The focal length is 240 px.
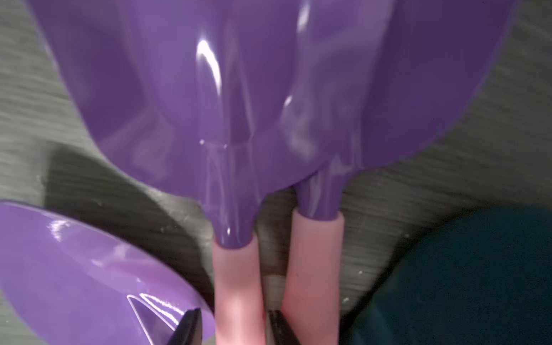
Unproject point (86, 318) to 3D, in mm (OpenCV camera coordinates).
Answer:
(-77, 56, 84)

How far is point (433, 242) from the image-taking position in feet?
0.362

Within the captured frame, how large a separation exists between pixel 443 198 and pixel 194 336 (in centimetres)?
10.5

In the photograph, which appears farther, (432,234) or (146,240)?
(432,234)

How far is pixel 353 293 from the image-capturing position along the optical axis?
12.2 cm

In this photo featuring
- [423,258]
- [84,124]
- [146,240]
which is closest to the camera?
[84,124]

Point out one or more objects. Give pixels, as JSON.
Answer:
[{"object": "purple shovel", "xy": [241, 98]}]

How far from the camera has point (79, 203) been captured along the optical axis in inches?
2.95

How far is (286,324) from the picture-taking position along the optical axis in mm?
82

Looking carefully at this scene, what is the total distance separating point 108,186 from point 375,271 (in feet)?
0.389

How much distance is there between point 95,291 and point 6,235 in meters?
0.033

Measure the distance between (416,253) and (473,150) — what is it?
1.70 inches

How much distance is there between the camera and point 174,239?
89 millimetres

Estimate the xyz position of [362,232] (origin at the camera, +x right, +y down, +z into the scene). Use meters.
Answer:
(0.035, 0.024, 0.106)

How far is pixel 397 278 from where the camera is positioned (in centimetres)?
11.4

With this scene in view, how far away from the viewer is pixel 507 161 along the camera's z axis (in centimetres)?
10.5

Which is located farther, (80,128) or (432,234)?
(432,234)

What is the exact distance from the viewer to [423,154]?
0.096m
